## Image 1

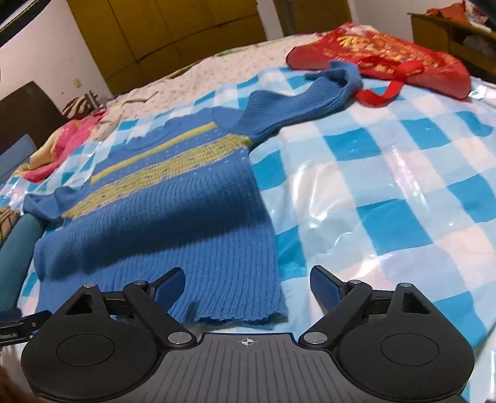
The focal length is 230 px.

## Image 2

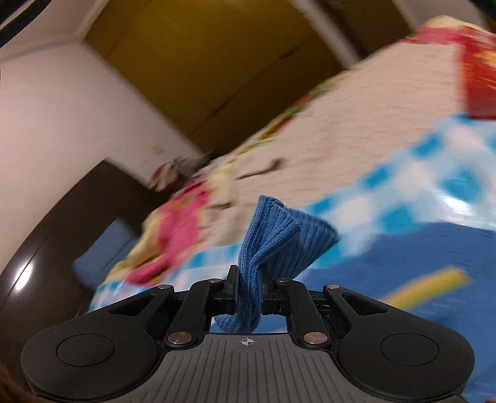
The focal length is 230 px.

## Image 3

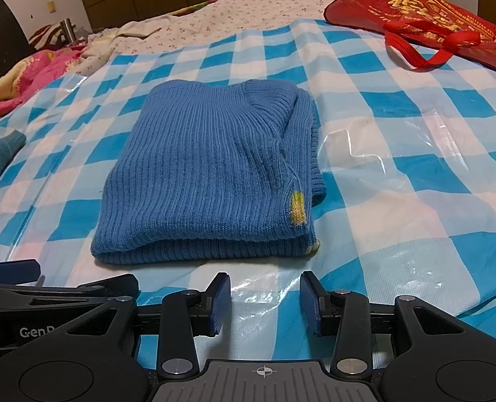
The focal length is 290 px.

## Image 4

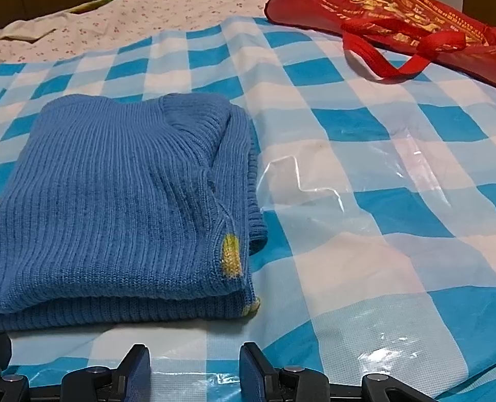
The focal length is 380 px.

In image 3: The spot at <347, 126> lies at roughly 0.264m from the camera.
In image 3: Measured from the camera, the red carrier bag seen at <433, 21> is 0.418m away.
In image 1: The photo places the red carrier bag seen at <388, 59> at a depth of 0.332m.
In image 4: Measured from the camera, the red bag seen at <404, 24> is 0.497m away.
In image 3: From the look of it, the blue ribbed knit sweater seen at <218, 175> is 0.211m from the camera.
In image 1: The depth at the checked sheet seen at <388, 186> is 0.188m.
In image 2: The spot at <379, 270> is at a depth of 0.239m.
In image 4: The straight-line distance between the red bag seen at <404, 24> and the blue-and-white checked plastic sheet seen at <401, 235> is 0.437m.
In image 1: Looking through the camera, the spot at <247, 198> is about 0.197m away.
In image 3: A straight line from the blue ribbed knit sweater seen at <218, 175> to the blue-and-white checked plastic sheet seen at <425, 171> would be 0.168m long.
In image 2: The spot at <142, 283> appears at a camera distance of 0.731m.
